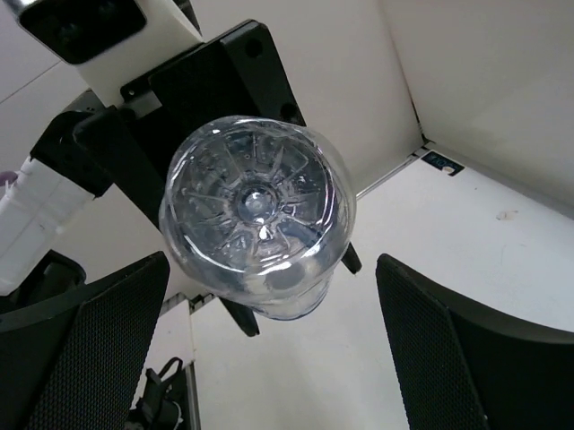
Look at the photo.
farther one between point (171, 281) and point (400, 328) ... Point (171, 281)
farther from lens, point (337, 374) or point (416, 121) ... Point (416, 121)
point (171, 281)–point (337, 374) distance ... 51 centimetres
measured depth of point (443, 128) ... 77 centimetres
